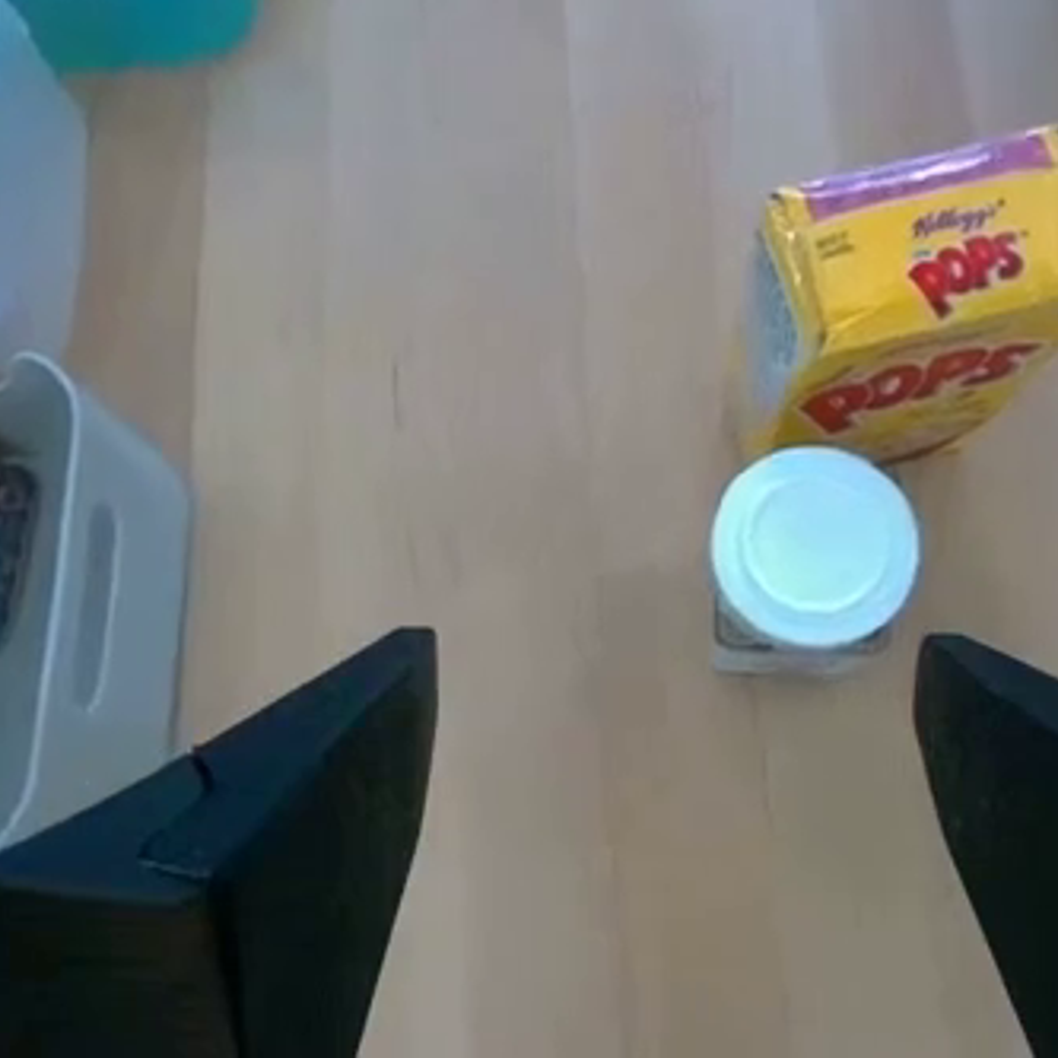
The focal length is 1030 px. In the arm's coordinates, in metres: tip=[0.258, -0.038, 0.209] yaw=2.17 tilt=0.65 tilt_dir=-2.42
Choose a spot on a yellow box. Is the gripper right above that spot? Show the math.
Yellow box: at (932, 274)
Going straight down, the gripper lands at: (678, 763)
Gap right in the picture ≈ 0.056 m
Gap up in the picture ≈ 0.095 m
Picture right, in the arm's axes = (cos(yaw), sin(yaw)) = (cos(2.17), sin(2.17)) = (-0.564, 0.826)
Picture up, in the arm's axes = (-sin(yaw), cos(yaw)) = (-0.826, -0.564)
Move = gap right · picture right + gap up · picture up = 0.056 · (-0.564, 0.826) + 0.095 · (-0.826, -0.564) = (-0.110, -0.007) m
Goal = tip + move = (0.258, -0.038) + (-0.110, -0.007) = (0.148, -0.045) m
Length of the move = √((-0.110)² + (-0.007)²) = 0.110 m
Lined up (within 0.02 m)? 0.110 ≥ 0.02, so no
